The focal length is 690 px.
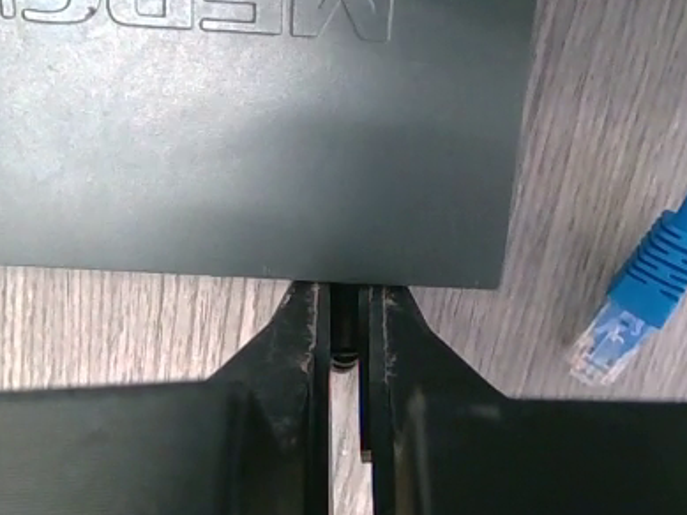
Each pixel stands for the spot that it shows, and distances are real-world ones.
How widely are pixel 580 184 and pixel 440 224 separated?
4.3cm

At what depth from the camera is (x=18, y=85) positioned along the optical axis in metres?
0.12

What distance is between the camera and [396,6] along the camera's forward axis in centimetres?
11.1

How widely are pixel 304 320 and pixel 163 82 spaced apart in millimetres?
46

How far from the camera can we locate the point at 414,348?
0.325ft

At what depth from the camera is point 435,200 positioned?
122 millimetres

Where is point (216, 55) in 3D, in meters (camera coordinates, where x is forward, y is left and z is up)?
(0.114, 0.021, 0.034)

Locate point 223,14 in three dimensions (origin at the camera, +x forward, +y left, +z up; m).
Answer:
(0.112, 0.020, 0.040)

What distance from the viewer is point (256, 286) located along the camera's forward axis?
0.529 feet

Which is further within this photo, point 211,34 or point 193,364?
point 193,364

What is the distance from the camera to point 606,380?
155 mm

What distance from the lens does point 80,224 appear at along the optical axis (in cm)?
12.4

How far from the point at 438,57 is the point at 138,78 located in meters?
0.05

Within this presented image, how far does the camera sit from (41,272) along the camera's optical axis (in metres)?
0.16

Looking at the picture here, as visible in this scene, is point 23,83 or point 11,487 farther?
point 23,83

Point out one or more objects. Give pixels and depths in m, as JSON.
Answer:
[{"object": "plug", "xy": [647, 286], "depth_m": 0.138}]

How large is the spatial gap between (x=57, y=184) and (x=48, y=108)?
1.3cm
